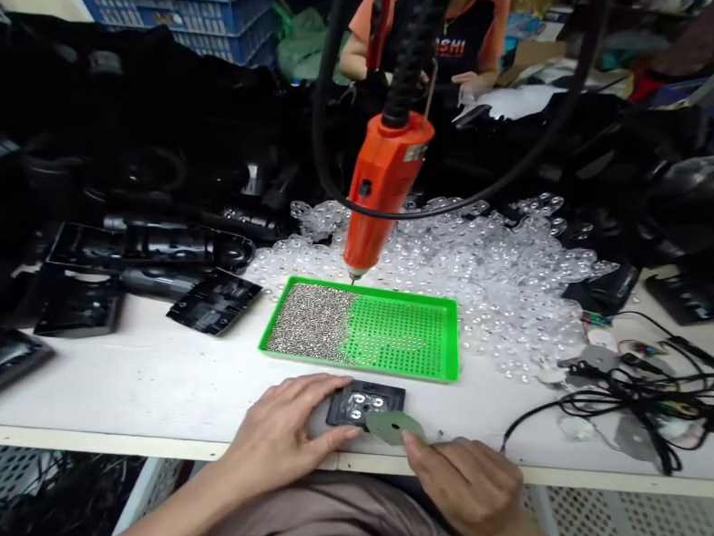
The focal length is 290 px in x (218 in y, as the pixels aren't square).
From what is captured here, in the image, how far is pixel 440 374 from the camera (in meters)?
0.365

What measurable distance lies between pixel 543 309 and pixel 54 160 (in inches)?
28.60

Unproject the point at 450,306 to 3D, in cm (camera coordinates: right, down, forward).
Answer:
(13.5, 7.4, 41.9)

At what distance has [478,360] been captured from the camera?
0.392 metres

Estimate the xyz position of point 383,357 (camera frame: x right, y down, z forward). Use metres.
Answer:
(0.034, 0.157, 0.370)

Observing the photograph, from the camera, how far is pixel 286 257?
46.3cm

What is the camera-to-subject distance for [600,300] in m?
0.450

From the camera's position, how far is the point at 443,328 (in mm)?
409

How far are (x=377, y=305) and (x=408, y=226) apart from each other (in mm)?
183

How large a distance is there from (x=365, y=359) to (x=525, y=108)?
888 mm

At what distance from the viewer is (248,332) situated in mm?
388

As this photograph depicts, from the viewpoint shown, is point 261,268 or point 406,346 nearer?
point 406,346

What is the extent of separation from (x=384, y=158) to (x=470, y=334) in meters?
0.362

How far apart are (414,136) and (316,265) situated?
0.349 m

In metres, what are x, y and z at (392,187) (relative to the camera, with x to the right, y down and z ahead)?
(0.020, -0.061, 0.175)

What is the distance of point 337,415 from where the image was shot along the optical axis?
0.300 metres

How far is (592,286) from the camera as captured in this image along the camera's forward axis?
462 millimetres

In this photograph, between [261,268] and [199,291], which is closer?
[199,291]

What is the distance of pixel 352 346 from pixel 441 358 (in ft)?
0.399

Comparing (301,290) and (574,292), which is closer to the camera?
(301,290)

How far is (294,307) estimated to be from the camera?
0.395 meters
